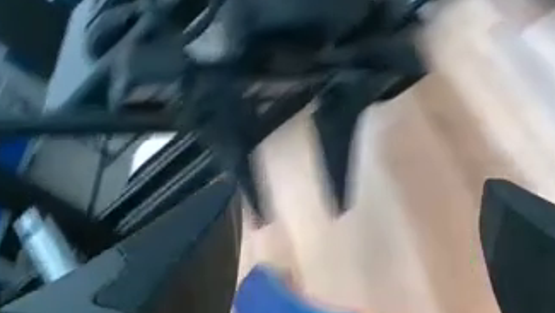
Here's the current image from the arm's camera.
From the viewpoint of this photo, the spot at pixel (320, 129) is 36 cm away.
Along the viewing axis, the spot at pixel (472, 0) lies beyond the spot at pixel (395, 303) by 10 cm.
The range from the camera to the spot at pixel (424, 264) is 33 cm.
In the comparison between the spot at pixel (519, 242) and the spot at pixel (301, 310), the closer to the camera is the spot at pixel (519, 242).
